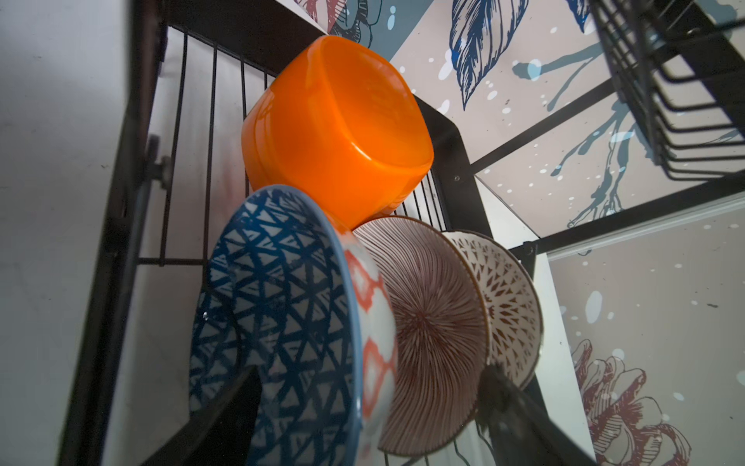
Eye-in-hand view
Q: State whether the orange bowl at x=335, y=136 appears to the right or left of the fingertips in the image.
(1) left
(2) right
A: (1) left
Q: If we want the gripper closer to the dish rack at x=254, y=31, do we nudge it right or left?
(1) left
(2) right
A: (1) left
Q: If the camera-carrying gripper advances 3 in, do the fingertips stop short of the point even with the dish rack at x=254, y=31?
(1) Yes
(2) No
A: (1) Yes
